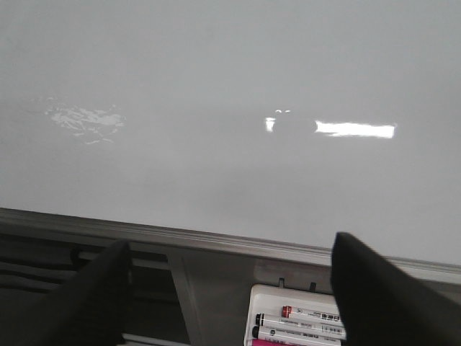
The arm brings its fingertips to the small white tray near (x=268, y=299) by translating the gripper 5.0 cm to the right, 26.0 cm down and 27.7 cm forward.
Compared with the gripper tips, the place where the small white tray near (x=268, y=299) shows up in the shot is lower.
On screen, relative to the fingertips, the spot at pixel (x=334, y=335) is lower.
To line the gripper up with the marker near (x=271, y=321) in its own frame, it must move 27.3 cm down.
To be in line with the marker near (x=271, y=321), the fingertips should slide 5.1 cm to the right.
